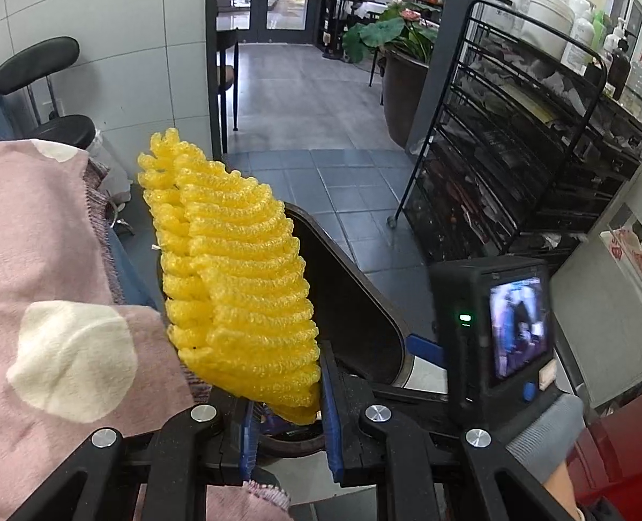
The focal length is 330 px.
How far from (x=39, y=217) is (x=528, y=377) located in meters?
0.305

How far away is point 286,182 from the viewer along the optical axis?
1350 mm

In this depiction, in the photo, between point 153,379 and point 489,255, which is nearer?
point 153,379

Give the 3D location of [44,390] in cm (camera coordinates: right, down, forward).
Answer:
(-11.4, 5.4, 9.2)

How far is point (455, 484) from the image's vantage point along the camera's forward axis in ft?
0.203

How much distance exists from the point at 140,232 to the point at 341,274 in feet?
3.092

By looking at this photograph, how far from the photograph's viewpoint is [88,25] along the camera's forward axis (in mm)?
660

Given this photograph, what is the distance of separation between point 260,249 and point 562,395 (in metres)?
0.173

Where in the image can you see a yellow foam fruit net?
(233, 279)

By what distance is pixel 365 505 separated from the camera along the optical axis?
631mm

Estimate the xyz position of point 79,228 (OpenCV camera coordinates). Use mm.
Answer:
(-182, -26, 200)

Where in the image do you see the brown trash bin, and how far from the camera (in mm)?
(345, 295), 418 mm

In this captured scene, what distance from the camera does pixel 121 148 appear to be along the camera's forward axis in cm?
107.4

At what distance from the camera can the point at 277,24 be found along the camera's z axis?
10.967 ft

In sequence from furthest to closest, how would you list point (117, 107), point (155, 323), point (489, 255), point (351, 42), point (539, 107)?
point (351, 42) → point (117, 107) → point (489, 255) → point (539, 107) → point (155, 323)

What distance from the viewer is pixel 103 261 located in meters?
0.216

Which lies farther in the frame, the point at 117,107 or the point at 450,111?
the point at 117,107

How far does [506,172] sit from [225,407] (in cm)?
82.0

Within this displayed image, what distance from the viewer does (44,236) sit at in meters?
0.153
